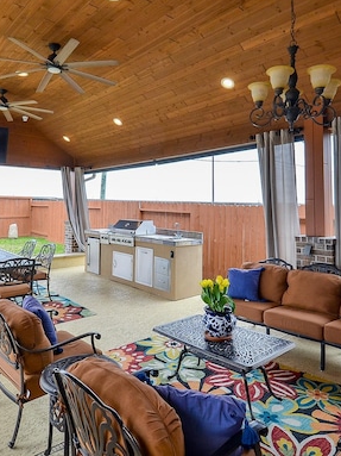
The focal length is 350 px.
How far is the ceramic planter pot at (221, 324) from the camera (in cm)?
275.6
